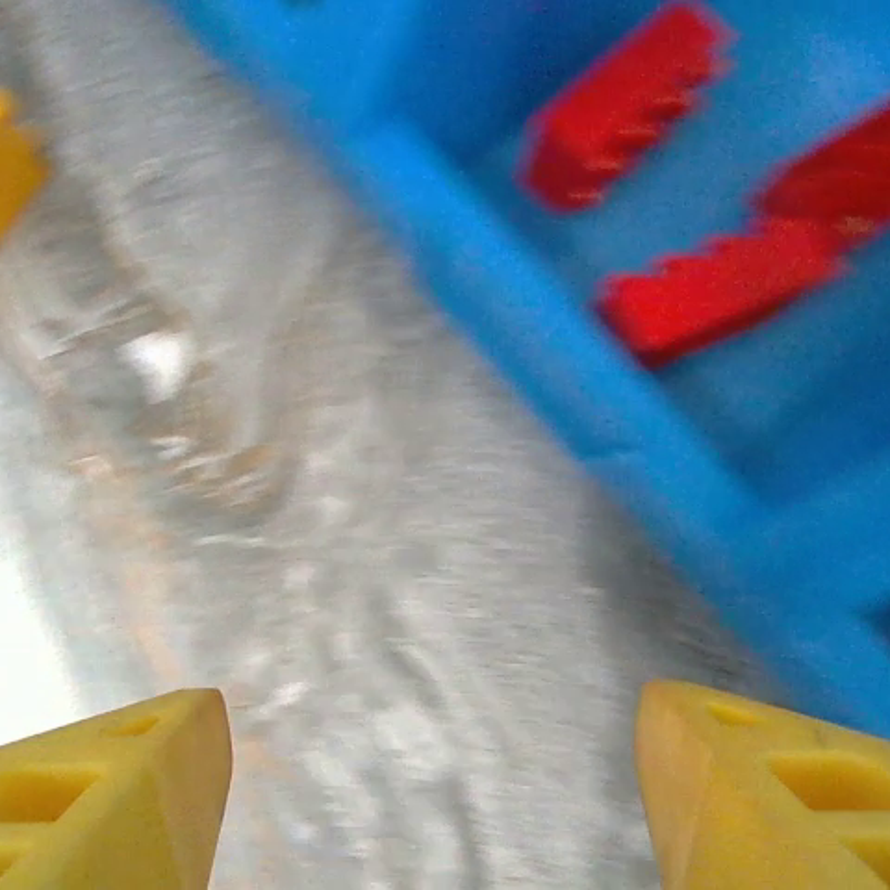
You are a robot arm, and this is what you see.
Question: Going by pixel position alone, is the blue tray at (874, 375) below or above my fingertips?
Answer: In the photo, the blue tray at (874, 375) is above the fingertips.

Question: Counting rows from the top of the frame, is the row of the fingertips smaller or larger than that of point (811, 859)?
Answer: The row number is smaller for the fingertips.

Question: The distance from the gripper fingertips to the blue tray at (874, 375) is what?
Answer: Estimated at 201 mm.

